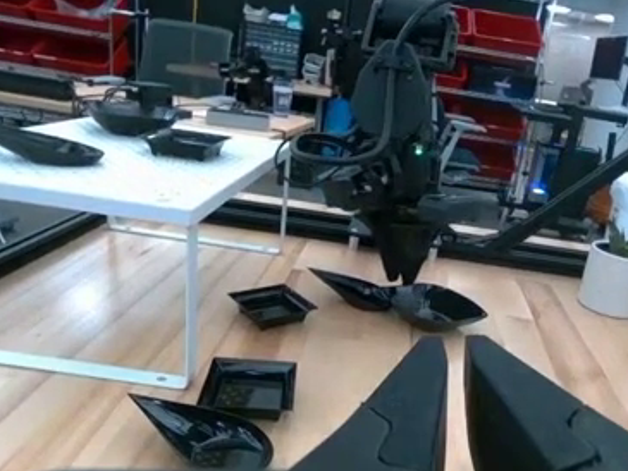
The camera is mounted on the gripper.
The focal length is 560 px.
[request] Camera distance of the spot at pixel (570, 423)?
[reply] 64 mm
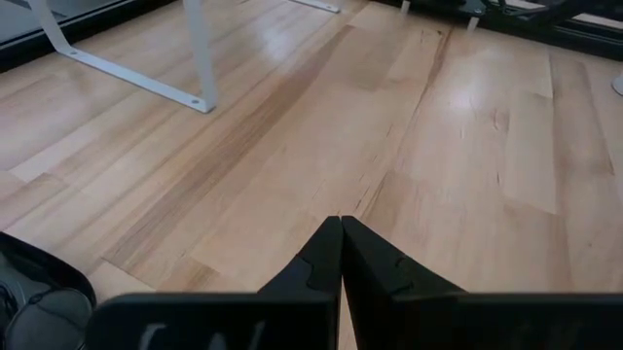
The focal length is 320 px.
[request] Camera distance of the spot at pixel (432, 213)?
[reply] 238 mm
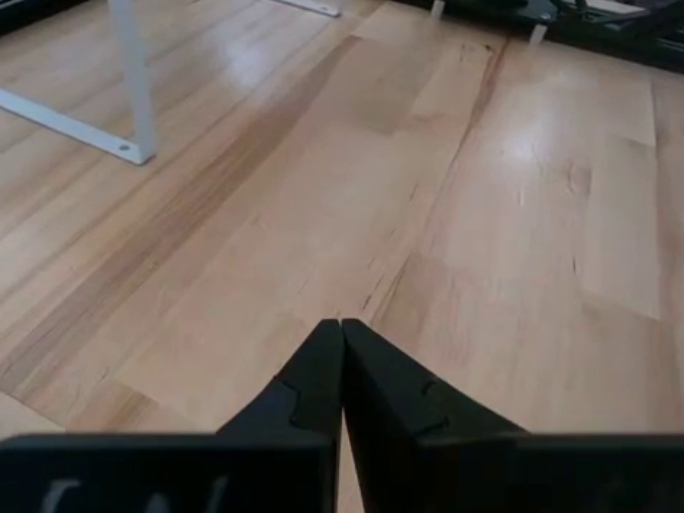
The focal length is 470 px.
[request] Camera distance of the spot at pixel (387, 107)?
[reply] 379 mm
